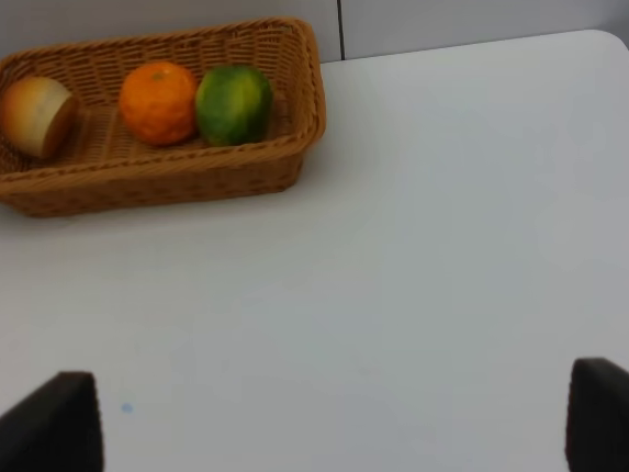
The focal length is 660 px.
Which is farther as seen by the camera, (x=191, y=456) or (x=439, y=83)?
(x=439, y=83)

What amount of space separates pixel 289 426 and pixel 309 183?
22.1cm

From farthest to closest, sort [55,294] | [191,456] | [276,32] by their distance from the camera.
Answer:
[276,32] > [55,294] > [191,456]

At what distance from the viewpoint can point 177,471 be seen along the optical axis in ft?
1.306

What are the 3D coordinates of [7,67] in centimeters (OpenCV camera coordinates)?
(-28.7, -15.8, 62.3)

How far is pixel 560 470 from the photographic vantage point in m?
0.377

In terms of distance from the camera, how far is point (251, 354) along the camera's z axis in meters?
0.450

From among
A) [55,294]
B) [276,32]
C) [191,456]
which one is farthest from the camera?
[276,32]

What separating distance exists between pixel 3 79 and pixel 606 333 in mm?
551

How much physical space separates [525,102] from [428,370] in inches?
11.78

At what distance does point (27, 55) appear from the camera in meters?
0.632

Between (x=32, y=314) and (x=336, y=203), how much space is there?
0.246 meters

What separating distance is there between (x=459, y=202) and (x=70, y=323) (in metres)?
0.309

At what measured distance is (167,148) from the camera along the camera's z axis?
603 mm

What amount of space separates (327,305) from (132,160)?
0.186m

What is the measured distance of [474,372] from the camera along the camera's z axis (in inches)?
16.69

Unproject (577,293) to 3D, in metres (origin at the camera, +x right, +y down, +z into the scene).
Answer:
(0.181, 0.039, 0.458)

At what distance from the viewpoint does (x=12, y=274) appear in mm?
520

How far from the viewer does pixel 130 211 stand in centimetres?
55.8

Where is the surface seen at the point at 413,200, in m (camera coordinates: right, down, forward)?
(0.080, -0.029, 0.536)

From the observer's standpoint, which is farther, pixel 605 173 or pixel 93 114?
pixel 93 114

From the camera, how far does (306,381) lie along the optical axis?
1.415 ft

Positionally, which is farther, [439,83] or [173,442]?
[439,83]
